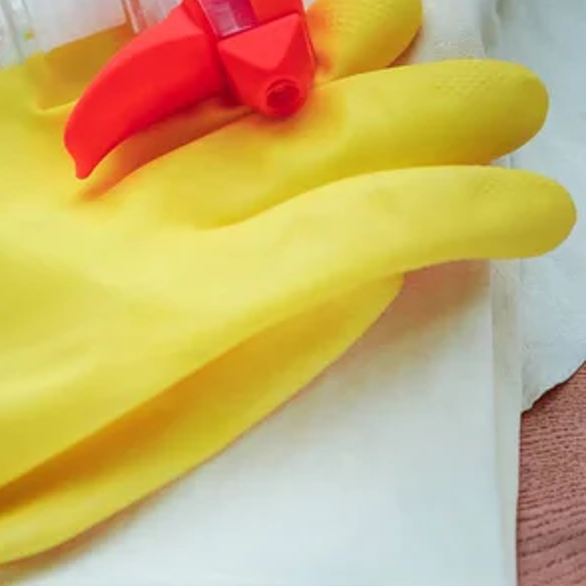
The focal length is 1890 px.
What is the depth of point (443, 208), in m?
0.354
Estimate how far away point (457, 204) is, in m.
0.355
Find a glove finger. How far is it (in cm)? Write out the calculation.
Position in the image: (355, 136)
Endpoints: (132, 192), (543, 88)
Size in pixels = sqrt((543 - 132)^2 + (192 - 88)^2) = 424 px
Physical size ≈ 8.3 cm
Depth = focal length * physical size / size in pixels = 1890 * 8.3 / 424 = 37.0 cm
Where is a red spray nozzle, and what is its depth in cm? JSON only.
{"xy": [210, 12], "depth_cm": 36.6}
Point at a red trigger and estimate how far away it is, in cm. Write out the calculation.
Position in the image: (146, 84)
Endpoints: (70, 152), (210, 28)
Size in pixels = sqrt((210 - 70)^2 + (152 - 28)^2) = 187 px
Physical size ≈ 3.7 cm
Depth = focal length * physical size / size in pixels = 1890 * 3.7 / 187 = 37.4 cm
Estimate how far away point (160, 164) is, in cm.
37.4
